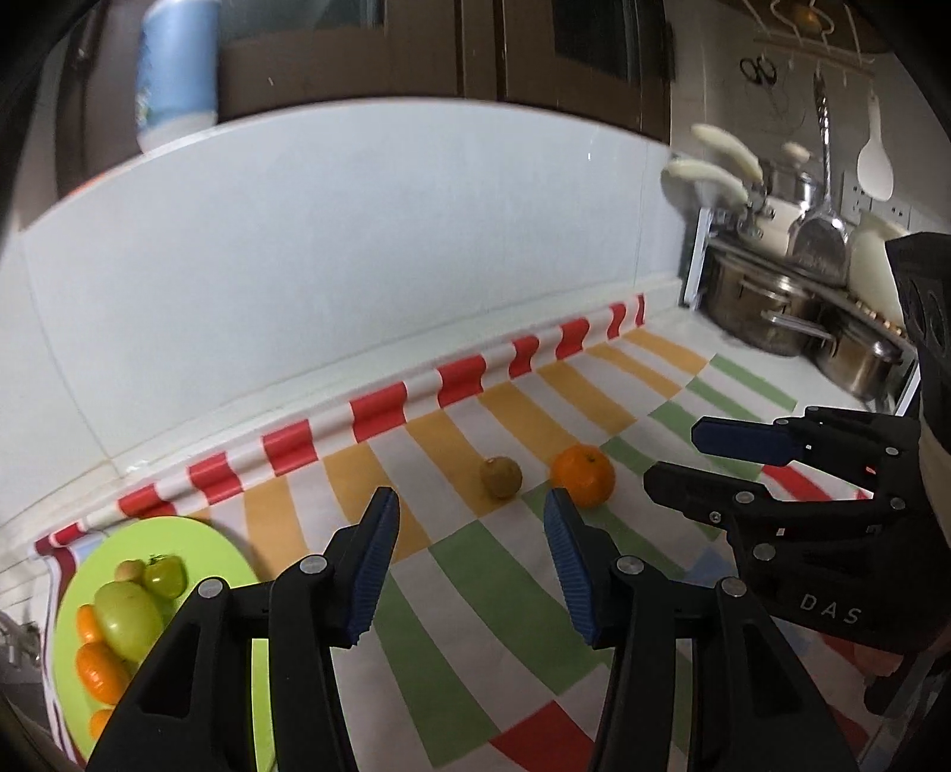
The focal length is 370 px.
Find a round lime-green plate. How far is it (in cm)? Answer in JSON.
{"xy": [202, 538], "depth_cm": 17.8}
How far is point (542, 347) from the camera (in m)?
0.345
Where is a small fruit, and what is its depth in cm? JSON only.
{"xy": [501, 477], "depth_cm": 22.6}
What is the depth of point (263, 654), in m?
0.130
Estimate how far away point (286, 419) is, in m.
0.240
